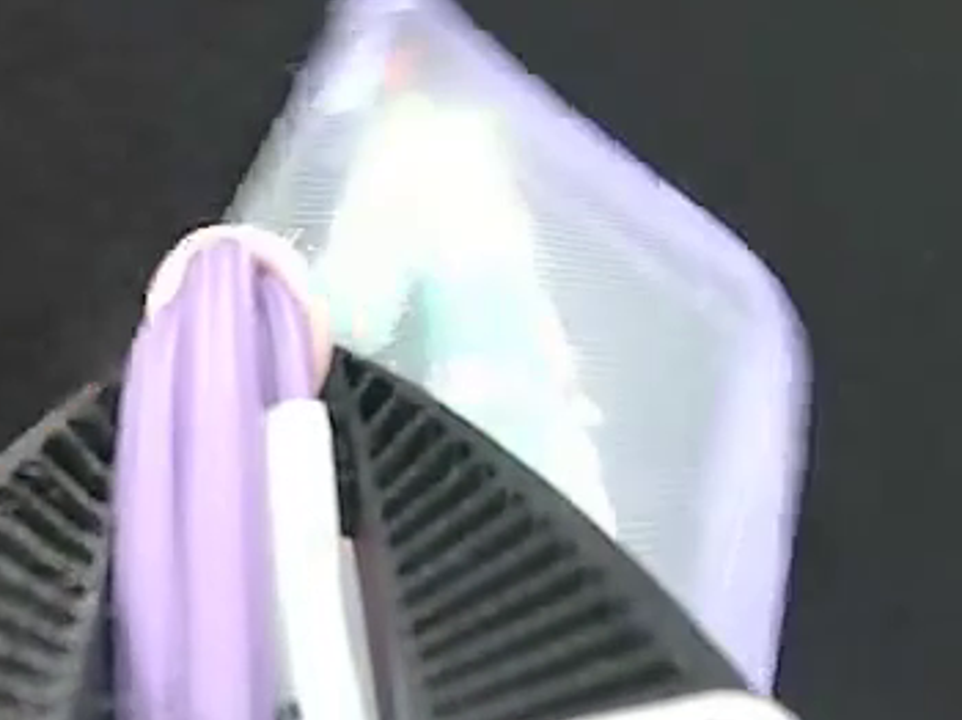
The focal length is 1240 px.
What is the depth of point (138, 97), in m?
0.28
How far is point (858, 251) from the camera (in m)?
0.31
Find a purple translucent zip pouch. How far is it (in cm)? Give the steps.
Pixel: (677, 452)
Opposite edges: (296, 86), (796, 503)
Apparent span = √((796 - 296)² + (503 - 86)²) = 651 px
True span ≈ 14.7 cm
Distance from the camera = focal length · true span / apparent span = 1240 · 14.7 / 651 = 28.0 cm
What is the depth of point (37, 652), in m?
0.09
